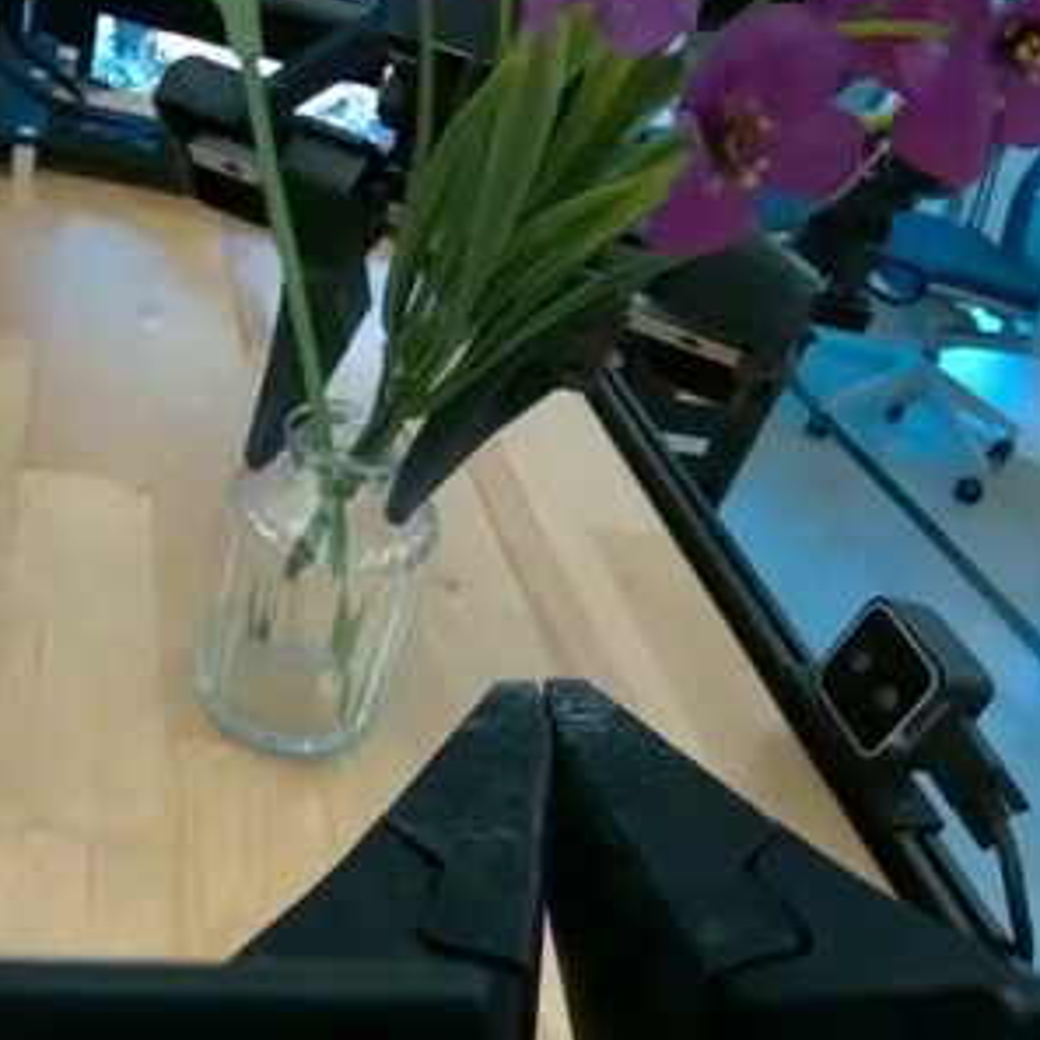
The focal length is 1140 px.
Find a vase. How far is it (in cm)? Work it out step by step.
Pixel: (323, 569)
Edge pixels: (219, 553), (414, 610)
Apparent size = √((414 − 219)² + (610 − 553)²) = 203 px
Physical size ≈ 5.7 cm
Depth = focal length × physical size ÷ apparent size = 1140 × 5.7 ÷ 203 = 32.0 cm
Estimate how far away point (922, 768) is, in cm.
38.6
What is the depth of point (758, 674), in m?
0.452
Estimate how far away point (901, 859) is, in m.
0.375
